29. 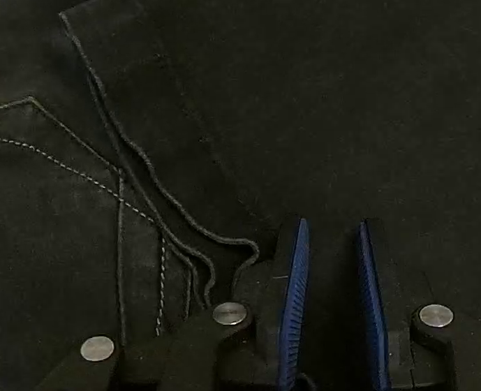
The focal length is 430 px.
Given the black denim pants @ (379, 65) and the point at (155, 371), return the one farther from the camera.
The black denim pants @ (379, 65).
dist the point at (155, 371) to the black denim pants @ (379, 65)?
12.2cm.
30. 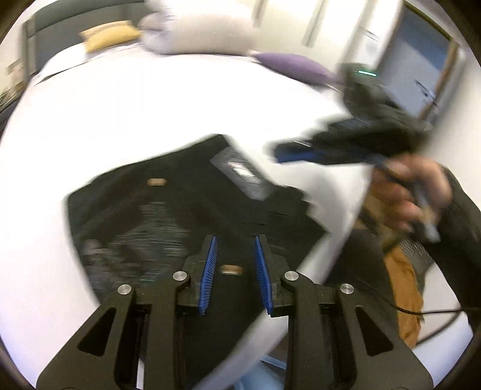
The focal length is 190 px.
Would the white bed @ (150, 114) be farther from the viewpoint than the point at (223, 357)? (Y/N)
Y.
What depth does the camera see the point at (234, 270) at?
21.0cm.
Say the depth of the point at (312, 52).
161.9cm.
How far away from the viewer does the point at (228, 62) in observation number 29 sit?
14.4cm.
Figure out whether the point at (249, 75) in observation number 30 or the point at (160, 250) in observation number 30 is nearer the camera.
The point at (160, 250) in observation number 30.
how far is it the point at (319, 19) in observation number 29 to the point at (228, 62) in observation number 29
3.8cm.
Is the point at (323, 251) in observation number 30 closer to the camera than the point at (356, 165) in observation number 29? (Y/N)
N.
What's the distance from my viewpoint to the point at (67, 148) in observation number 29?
14.3cm.
